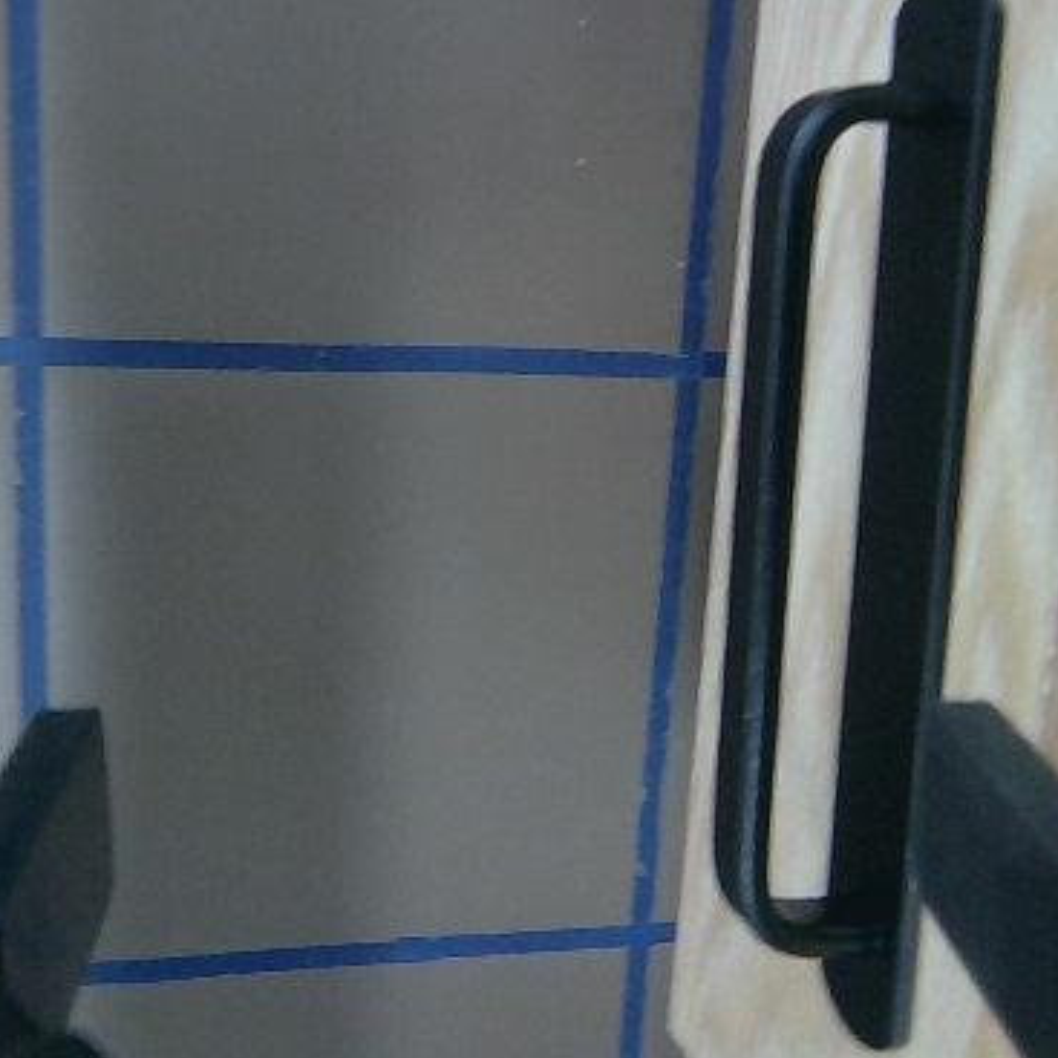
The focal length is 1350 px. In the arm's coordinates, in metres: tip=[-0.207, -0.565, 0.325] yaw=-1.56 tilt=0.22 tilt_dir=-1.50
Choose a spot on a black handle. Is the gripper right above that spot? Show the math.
Black handle: at (949, 24)
Spot straight below the gripper: (267, 345)
Error right in the image ≈ 0.135 m
Error up in the image ≈ 0.093 m
Image right, in the arm's axes = (cos(yaw), sin(yaw)) = (cos(-1.56), sin(-1.56)) = (0.011, -1.000)
Image up, in the arm's axes = (-sin(yaw), cos(yaw)) = (1.000, 0.011)
Move = error right × image right + error up × image up = 0.135 × (0.011, -1.000) + 0.093 × (1.000, 0.011) = (0.094, -0.134) m
Goal = tip + move = (-0.207, -0.565) + (0.094, -0.134) = (-0.113, -0.699) m
Length of the move = √(0.094² + (-0.134)²) = 0.164 m
Lined up (within 0.02 m)? 0.164 ≥ 0.02, so no
